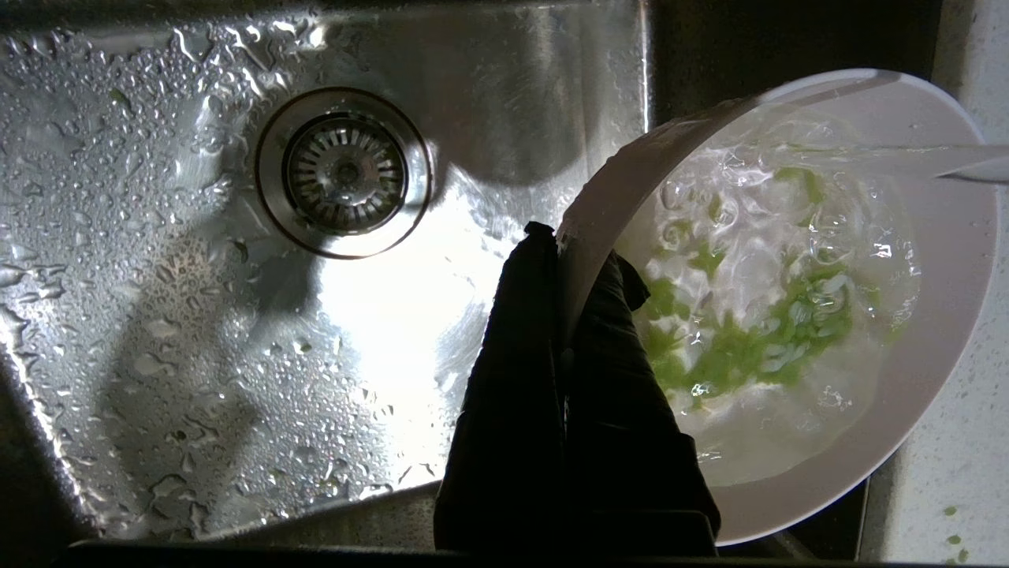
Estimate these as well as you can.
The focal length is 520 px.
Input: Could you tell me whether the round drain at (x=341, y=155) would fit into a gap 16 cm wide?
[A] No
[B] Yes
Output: B
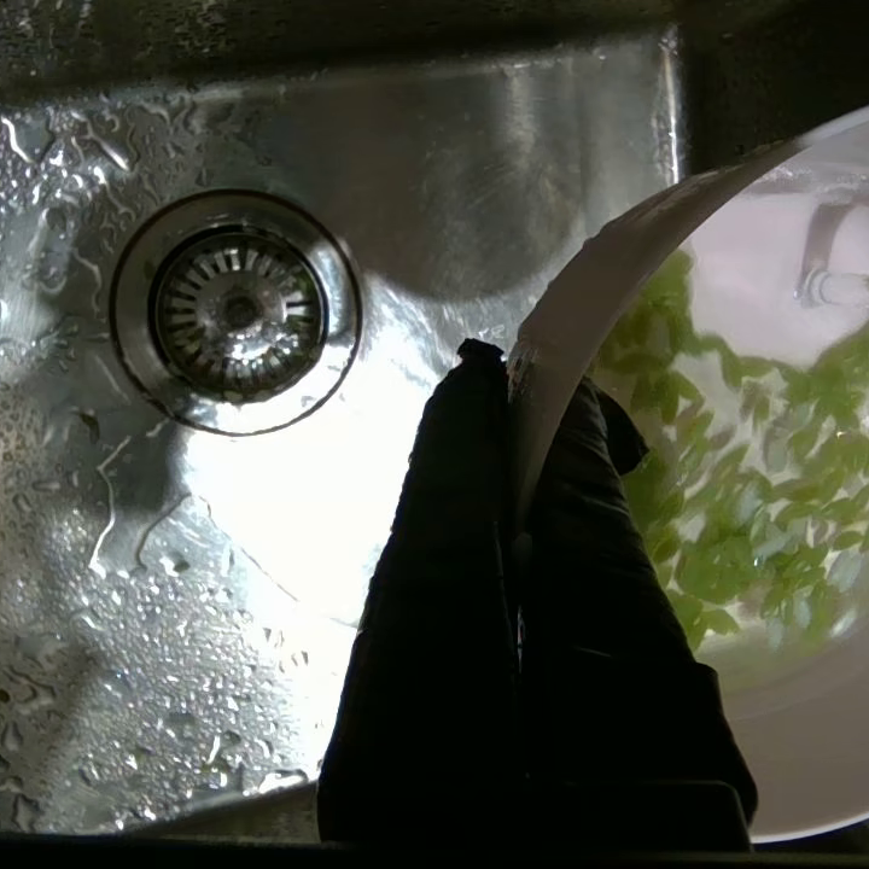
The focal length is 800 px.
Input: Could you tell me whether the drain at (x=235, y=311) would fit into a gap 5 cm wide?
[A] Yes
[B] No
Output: B
